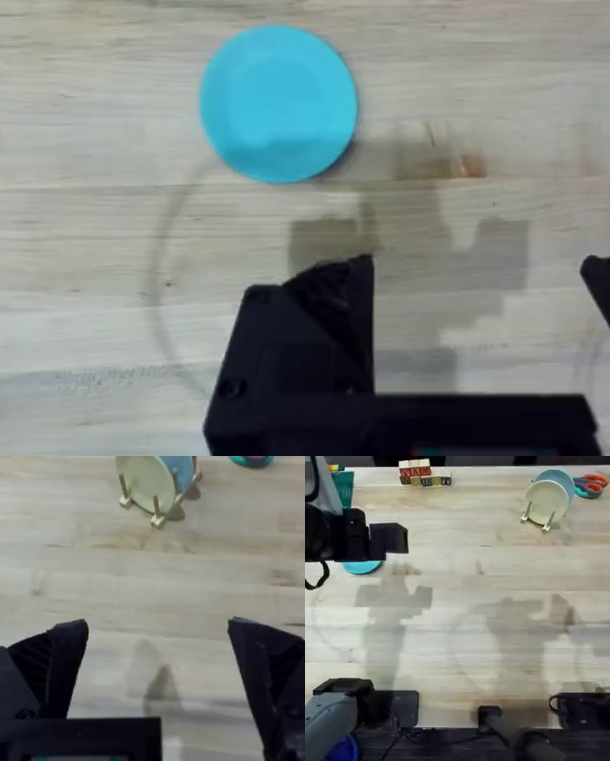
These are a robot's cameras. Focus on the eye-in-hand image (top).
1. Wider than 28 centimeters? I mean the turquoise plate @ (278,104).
no
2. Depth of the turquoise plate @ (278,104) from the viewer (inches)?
13.6
